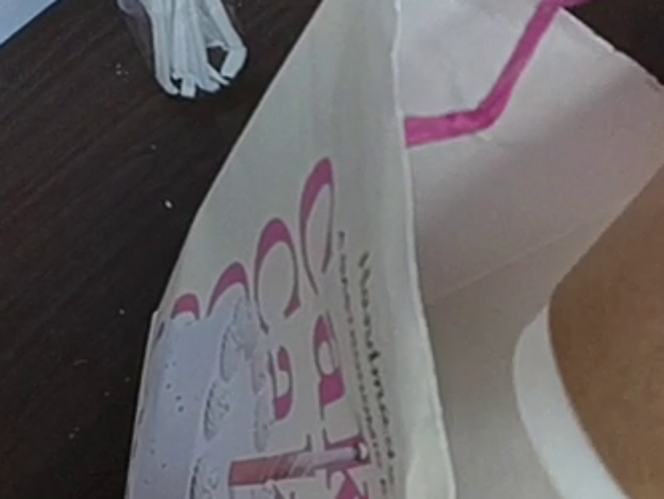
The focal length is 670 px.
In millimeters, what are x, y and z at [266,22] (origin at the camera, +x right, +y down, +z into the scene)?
(-54, -179, 512)

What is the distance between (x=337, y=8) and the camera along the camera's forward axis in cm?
13.8

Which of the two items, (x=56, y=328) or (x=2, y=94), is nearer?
(x=56, y=328)

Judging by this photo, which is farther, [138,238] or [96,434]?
[138,238]

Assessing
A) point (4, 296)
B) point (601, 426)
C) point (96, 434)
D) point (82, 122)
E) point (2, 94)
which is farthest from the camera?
point (2, 94)

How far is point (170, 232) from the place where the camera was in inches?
16.96

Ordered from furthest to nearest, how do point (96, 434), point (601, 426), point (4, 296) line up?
point (4, 296), point (96, 434), point (601, 426)

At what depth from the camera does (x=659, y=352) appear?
0.285 ft

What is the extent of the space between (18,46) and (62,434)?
0.367 m

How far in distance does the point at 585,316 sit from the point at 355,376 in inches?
1.54

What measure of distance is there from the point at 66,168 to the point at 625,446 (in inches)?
18.12

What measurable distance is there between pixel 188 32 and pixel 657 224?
1.321 feet

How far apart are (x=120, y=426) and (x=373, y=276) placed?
312mm

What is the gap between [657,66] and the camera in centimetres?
44.2

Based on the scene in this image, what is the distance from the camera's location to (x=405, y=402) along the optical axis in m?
0.096

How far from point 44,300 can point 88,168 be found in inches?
4.08

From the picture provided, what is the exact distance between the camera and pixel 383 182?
0.360 ft

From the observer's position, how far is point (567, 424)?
101 mm

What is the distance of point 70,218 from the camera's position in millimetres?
449

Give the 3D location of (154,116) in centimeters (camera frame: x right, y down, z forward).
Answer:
(-13.2, -9.8, 48.2)

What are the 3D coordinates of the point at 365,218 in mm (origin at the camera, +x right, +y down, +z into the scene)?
(6, -5, 114)

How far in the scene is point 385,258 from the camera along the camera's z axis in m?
0.105

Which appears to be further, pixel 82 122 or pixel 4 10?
pixel 4 10
